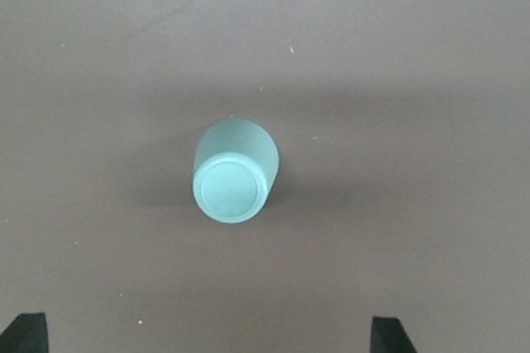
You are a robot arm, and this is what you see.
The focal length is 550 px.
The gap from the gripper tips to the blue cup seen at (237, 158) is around 25 cm.
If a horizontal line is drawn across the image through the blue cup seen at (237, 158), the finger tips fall below it.
